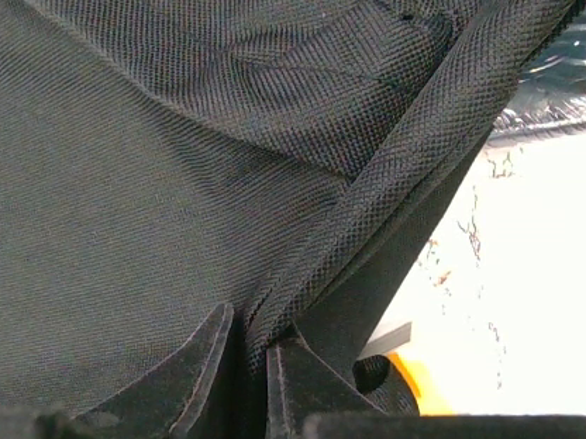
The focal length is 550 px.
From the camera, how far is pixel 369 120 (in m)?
0.118

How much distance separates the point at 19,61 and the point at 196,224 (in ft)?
0.250

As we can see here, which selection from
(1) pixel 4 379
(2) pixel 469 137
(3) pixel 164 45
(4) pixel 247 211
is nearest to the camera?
(2) pixel 469 137

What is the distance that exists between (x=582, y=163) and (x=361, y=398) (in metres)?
0.168

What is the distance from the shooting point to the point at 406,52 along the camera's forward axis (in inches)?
4.65

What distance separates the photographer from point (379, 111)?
0.118 meters

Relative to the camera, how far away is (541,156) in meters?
0.215

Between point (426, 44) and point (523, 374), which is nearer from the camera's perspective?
point (426, 44)

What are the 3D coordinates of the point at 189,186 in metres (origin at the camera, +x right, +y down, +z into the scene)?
(-0.030, -0.010, 0.162)

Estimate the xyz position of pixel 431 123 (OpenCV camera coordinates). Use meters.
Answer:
(0.026, -0.018, 0.106)

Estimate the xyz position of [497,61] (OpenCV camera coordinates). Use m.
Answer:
(0.037, -0.029, 0.103)

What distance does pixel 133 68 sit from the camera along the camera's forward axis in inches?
5.26

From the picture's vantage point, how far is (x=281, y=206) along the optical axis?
152mm

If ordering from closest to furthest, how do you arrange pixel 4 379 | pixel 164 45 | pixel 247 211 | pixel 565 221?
pixel 164 45 < pixel 247 211 < pixel 4 379 < pixel 565 221

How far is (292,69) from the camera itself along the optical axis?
0.126 m

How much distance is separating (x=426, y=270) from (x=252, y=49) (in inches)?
5.38

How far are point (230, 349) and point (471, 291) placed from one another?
144mm

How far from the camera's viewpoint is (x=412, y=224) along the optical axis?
5.62 inches

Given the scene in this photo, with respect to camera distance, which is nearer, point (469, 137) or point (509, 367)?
point (469, 137)

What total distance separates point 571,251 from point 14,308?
20.7 centimetres

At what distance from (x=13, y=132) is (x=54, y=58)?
30 mm

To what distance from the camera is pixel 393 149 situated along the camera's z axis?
0.356 feet

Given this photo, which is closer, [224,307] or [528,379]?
[224,307]
